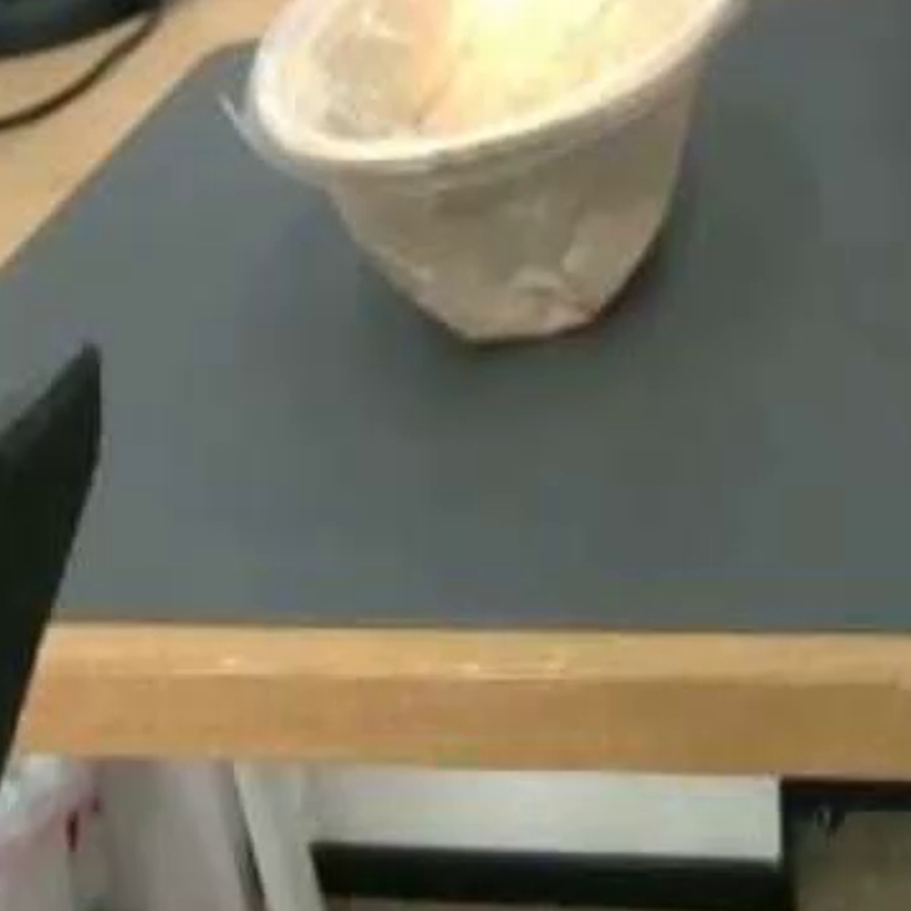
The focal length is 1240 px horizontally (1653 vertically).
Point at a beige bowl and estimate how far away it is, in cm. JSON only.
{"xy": [533, 136], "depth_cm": 30.4}
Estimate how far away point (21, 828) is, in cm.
103.3
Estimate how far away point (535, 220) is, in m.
0.33
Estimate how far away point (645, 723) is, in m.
0.27
